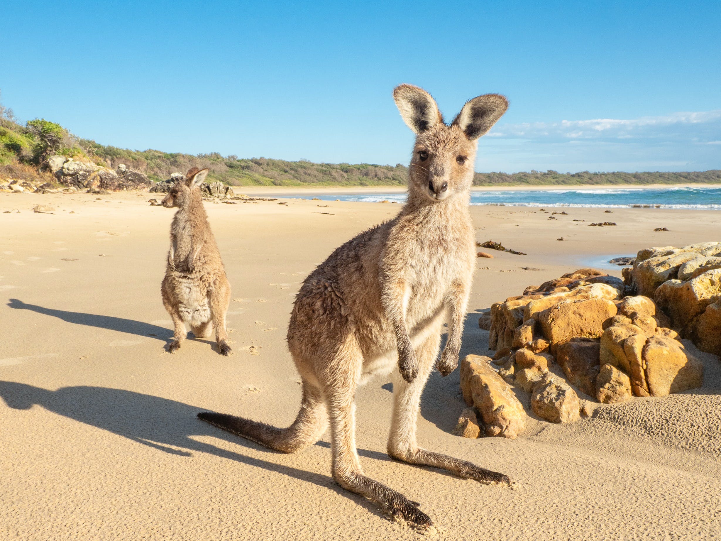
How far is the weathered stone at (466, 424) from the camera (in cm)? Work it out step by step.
Edges: (469, 407), (469, 438)
Real size ≈ 18.9 cm
Apparent size = 438 - 407 = 31 px
Focal length ≈ 520 px
Distance from the camera = focal length * real size / apparent size = 520 * 18.9 / 31 = 317.0 cm
